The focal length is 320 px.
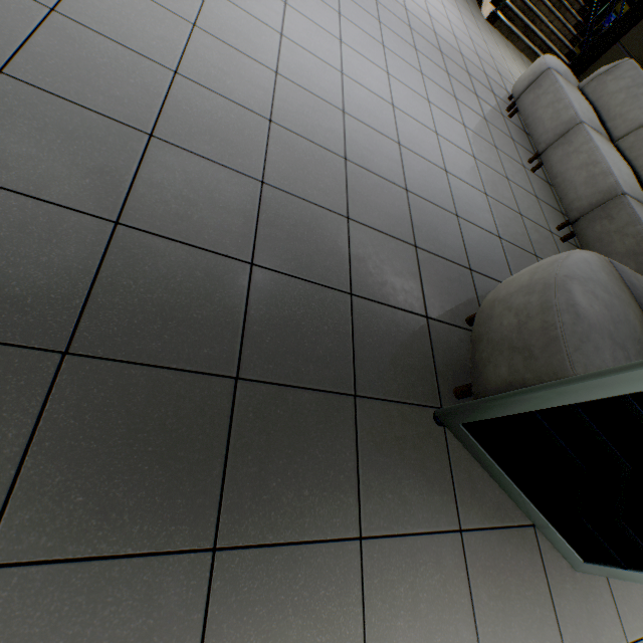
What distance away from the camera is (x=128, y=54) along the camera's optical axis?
151 centimetres

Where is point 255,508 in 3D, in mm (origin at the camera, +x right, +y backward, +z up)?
(-205, -1004, -585)

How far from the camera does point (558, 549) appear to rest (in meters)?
1.52

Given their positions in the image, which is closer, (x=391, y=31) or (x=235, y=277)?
(x=235, y=277)

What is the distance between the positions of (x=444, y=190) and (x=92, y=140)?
227 cm

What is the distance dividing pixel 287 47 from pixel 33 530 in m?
2.86

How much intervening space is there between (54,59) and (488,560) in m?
2.72

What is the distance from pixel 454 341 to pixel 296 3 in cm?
295

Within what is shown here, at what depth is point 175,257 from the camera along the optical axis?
3.98ft

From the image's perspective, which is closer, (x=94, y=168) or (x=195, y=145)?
(x=94, y=168)

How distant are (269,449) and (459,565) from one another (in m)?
0.91

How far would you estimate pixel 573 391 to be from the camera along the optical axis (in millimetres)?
1053

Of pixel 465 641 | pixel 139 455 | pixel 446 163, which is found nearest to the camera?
pixel 139 455

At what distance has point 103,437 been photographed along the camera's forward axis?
895mm

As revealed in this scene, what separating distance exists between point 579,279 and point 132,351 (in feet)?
5.90

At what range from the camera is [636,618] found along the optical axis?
64.1 inches

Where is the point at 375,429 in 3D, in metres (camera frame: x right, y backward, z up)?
(0.22, -1.33, -0.45)

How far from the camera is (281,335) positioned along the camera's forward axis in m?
1.30

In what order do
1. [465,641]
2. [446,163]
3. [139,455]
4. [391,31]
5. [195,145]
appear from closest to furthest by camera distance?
[139,455]
[465,641]
[195,145]
[446,163]
[391,31]

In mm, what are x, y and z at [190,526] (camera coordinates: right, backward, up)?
(-370, -908, -580)

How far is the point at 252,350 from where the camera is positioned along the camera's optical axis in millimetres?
1212

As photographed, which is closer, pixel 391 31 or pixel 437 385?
pixel 437 385

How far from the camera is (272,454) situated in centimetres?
109
